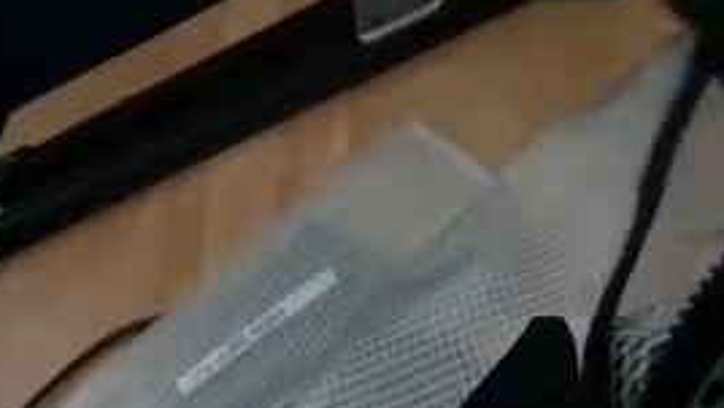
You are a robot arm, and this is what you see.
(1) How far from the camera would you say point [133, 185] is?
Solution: Roughly 54.1cm.
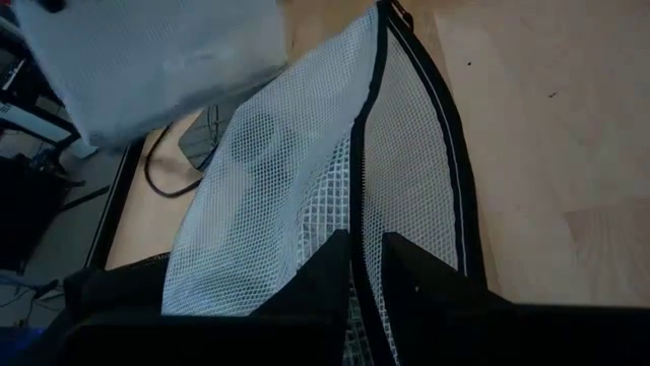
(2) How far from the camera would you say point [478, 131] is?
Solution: Roughly 24.6cm.
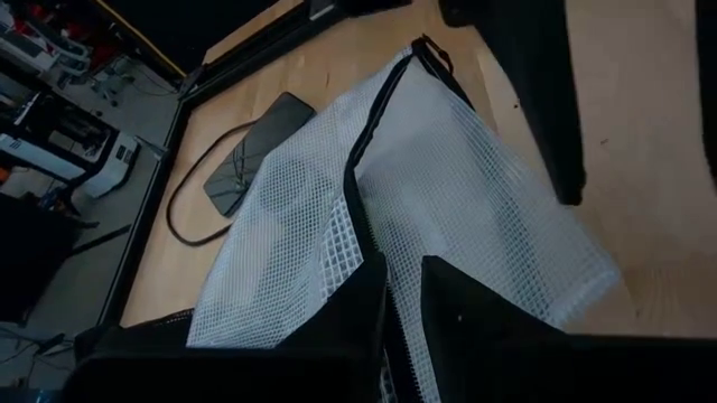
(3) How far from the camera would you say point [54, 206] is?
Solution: Roughly 326.9cm.
